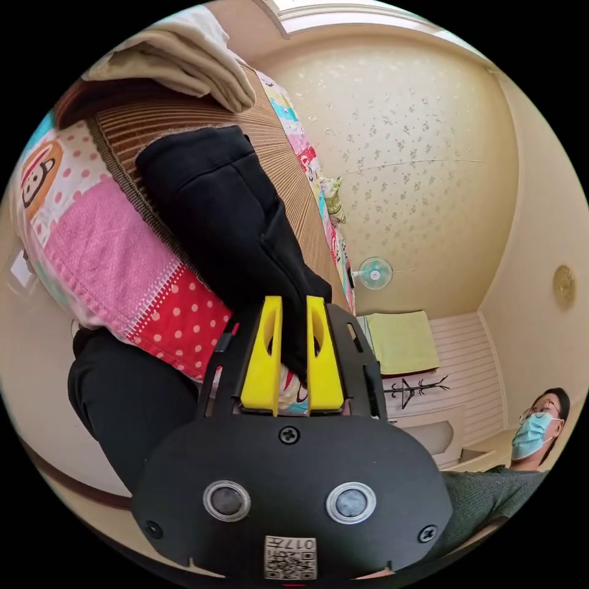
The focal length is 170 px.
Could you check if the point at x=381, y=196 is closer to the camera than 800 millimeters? no
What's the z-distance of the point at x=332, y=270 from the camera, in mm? 1080 millimeters
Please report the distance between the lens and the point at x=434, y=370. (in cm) 221.9 centimeters
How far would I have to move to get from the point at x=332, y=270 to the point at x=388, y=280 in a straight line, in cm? 117.0 centimeters
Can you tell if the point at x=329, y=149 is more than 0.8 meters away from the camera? yes
